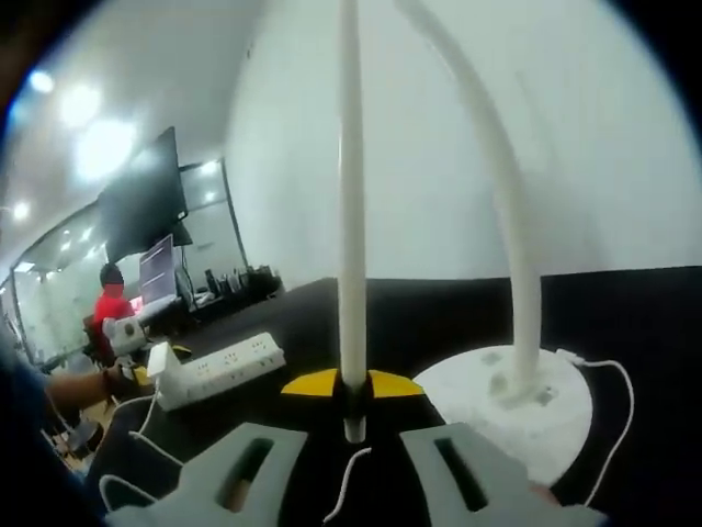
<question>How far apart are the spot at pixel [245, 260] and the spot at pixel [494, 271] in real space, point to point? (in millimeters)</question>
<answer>About 2721 millimetres</answer>
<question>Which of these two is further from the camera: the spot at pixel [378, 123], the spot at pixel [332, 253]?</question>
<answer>The spot at pixel [332, 253]</answer>
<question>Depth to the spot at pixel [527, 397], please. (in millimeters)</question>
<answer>About 97 millimetres</answer>
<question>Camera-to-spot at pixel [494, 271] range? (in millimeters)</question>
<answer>About 362 millimetres</answer>
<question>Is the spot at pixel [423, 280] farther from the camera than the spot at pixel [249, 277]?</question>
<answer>No</answer>
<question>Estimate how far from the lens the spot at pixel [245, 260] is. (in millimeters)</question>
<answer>About 2589 millimetres</answer>
